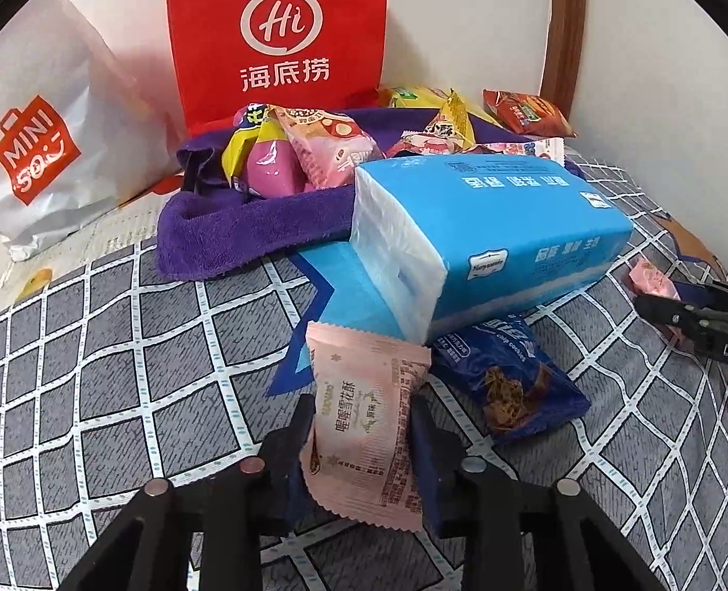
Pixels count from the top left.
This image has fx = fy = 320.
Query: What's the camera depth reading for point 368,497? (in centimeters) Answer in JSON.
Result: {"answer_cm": 8.8}
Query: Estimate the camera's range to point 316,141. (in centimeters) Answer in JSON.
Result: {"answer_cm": 19.3}
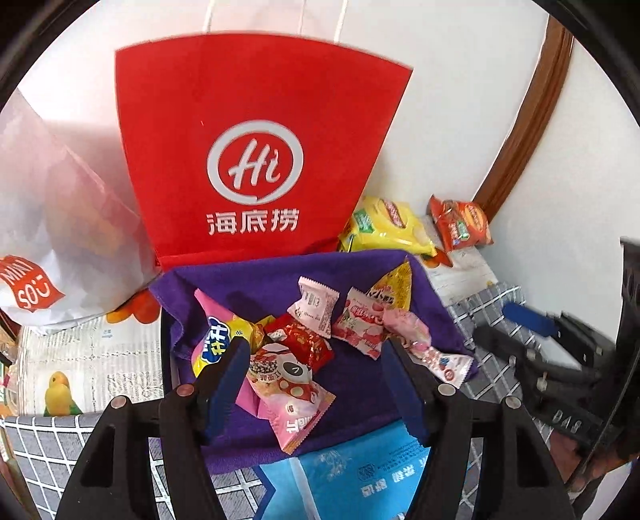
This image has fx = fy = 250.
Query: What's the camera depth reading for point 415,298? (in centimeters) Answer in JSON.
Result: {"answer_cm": 31.9}
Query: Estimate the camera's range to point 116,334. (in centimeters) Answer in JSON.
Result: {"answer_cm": 21.3}
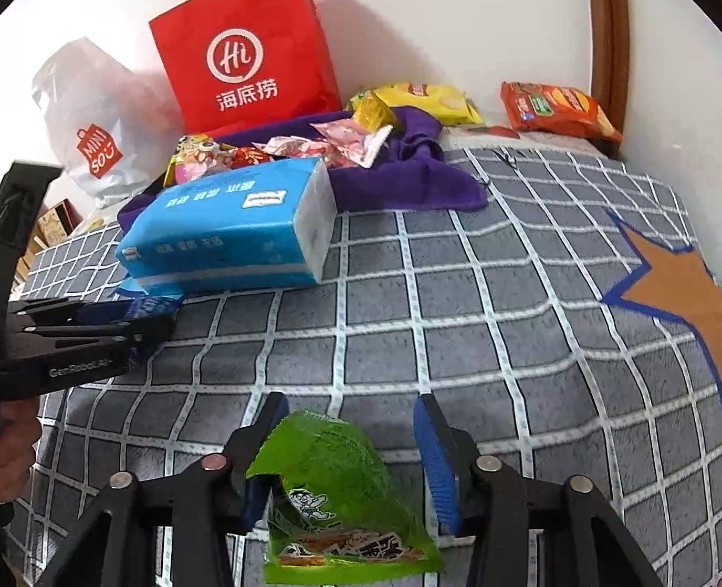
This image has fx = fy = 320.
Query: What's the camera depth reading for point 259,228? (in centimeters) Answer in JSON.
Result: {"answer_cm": 17.1}
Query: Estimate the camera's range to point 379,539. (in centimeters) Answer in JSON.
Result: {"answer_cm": 7.6}
